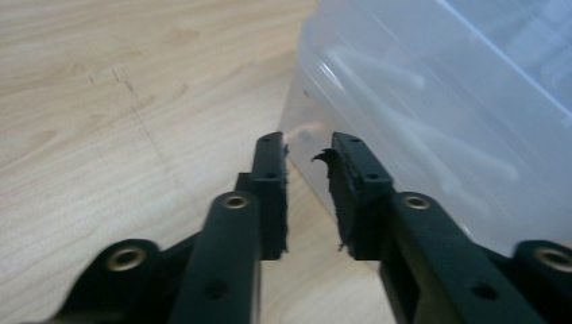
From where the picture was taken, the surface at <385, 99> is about 16.9 centimeters away.
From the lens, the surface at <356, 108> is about 17.9 centimeters away.
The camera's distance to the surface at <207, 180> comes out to 24.9 centimeters.
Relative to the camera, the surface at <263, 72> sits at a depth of 31.7 centimeters.
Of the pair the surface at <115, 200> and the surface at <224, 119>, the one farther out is the surface at <224, 119>.
